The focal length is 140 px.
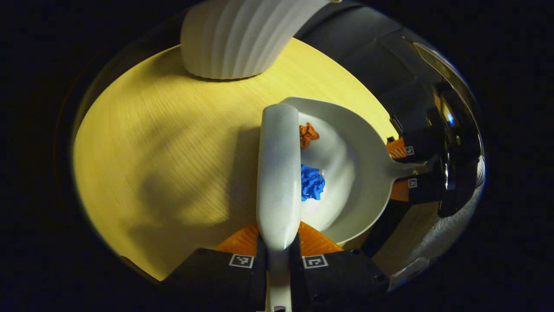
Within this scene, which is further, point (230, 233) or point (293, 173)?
point (230, 233)

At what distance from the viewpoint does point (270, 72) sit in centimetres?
20.6

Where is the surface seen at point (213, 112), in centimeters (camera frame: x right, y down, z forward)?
(-8.0, -6.7, 15.2)

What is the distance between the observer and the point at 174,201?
4.66 inches

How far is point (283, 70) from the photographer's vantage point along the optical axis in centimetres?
21.8

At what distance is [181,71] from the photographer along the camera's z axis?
0.144 m

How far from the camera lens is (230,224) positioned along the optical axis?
0.443 feet

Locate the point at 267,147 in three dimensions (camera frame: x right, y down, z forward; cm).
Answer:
(-0.7, -1.0, 11.2)

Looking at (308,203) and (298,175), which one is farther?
(308,203)

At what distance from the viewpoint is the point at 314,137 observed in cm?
18.4

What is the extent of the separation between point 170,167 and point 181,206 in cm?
5.1

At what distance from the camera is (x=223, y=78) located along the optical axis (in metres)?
0.162

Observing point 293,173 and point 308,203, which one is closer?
point 293,173

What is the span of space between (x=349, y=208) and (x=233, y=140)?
19.3cm

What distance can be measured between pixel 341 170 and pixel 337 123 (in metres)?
0.080

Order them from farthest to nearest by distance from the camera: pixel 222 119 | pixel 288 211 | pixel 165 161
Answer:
pixel 222 119 → pixel 165 161 → pixel 288 211

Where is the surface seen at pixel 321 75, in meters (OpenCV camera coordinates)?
(0.106, -0.221, 0.258)

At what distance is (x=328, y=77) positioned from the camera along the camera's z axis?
0.874 ft

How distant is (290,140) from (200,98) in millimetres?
141

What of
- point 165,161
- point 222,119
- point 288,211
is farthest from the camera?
point 222,119

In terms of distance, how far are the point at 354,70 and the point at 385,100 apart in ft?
1.186

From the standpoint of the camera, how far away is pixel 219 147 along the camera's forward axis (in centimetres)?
14.9

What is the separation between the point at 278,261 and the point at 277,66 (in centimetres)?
32.6
